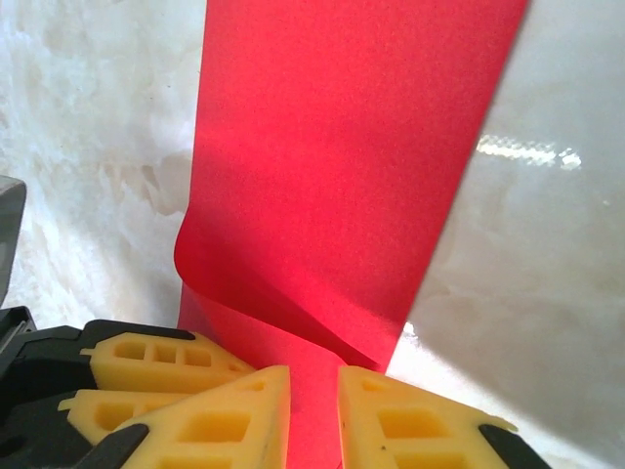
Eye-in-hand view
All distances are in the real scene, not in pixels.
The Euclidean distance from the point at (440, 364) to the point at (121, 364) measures 10.2cm.
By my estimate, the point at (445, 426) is 6.4cm from the camera.
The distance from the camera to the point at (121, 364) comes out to 12.8cm.
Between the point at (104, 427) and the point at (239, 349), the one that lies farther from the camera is the point at (239, 349).
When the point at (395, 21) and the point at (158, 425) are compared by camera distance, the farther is the point at (395, 21).
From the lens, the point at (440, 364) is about 10.0cm away.
